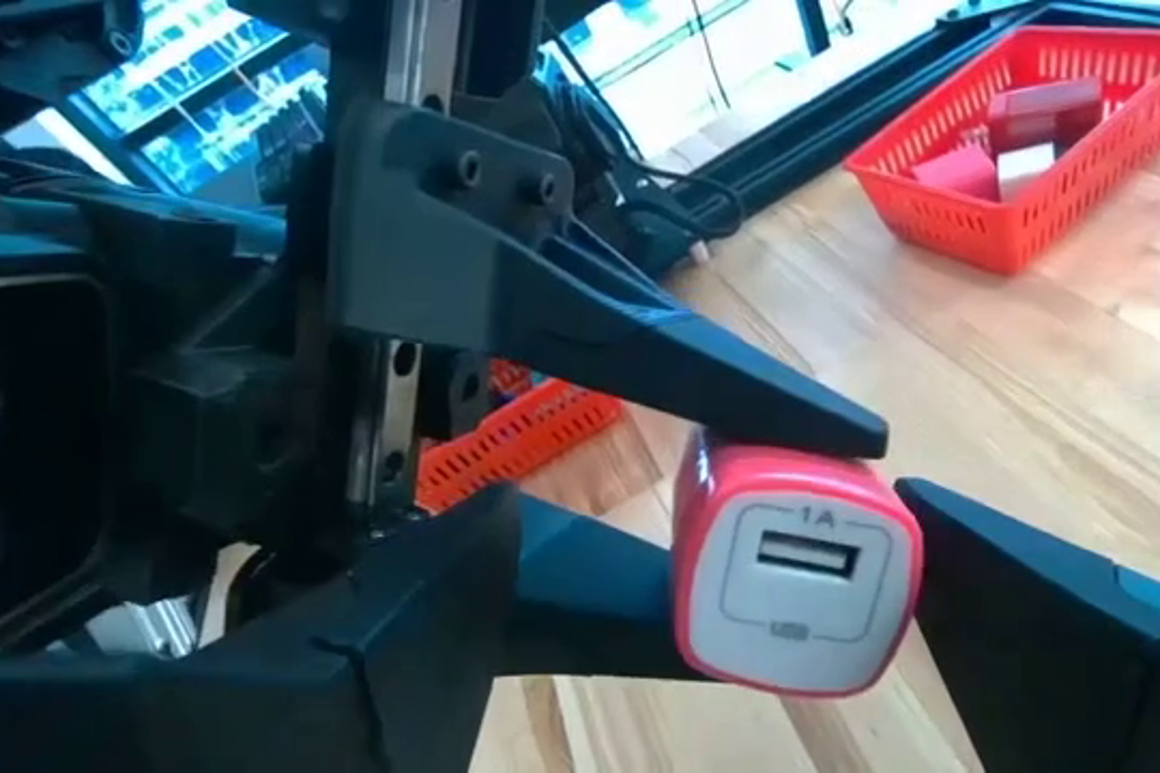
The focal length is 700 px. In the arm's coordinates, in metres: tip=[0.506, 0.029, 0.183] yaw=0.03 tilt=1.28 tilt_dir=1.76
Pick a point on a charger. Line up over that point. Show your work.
Charger: pixel (795, 529)
Where the gripper would land: (722, 505)
Error right in the picture ≈ 0.013 m
Error up in the picture ≈ -0.018 m
Picture right, in the arm's axes = (cos(yaw), sin(yaw)) = (cos(0.03), sin(0.03)) = (1.000, 0.030)
Picture up, in the arm's axes = (-sin(yaw), cos(yaw)) = (-0.030, 1.000)
Move = error right × picture right + error up × picture up = 0.013 × (1.000, 0.030) + (-0.018) × (-0.030, 1.000) = (0.014, -0.018) m
Goal = tip + move = (0.506, 0.029) + (0.014, -0.018) = (0.520, 0.011) m
Length of the move = √(0.014² + (-0.018)²) = 0.023 m
Lined up before moving (within 0.02 m)? 0.023 ≥ 0.02, so no
